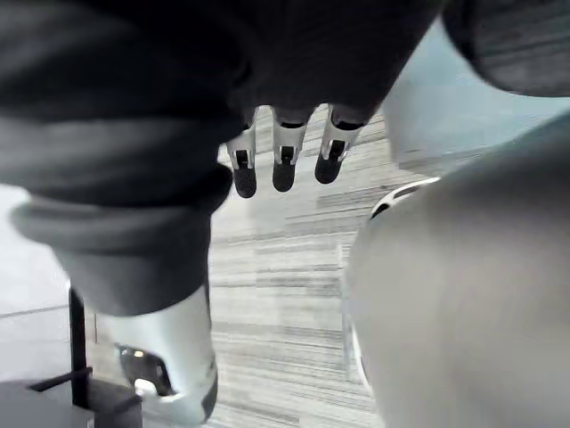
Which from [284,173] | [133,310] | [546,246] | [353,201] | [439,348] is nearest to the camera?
[133,310]

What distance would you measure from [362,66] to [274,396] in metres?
0.838

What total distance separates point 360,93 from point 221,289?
2.658ft

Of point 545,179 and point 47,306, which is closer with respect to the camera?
point 545,179

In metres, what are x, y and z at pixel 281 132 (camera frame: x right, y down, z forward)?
(0.002, -0.049, 0.142)

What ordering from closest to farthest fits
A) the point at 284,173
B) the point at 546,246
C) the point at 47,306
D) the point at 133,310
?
1. the point at 133,310
2. the point at 546,246
3. the point at 284,173
4. the point at 47,306

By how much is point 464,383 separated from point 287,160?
150 mm

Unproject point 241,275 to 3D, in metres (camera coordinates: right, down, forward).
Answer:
(-0.106, 0.150, 0.794)

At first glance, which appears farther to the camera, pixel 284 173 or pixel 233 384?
pixel 233 384

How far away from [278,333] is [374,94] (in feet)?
2.419

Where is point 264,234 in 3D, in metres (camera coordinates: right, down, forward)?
(-0.036, 0.027, 0.765)

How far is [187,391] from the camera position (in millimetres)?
71

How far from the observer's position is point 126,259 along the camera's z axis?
5.0cm

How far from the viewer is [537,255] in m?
0.105

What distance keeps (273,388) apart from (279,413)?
0.211 feet

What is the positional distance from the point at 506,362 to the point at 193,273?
0.135m

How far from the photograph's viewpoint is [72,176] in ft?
0.139

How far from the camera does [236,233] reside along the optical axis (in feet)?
2.651

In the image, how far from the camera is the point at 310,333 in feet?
2.280

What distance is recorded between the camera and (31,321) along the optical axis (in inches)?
34.50

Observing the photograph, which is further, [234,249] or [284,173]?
[234,249]

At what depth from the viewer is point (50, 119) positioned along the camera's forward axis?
0.038 metres

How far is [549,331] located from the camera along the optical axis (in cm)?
9.9
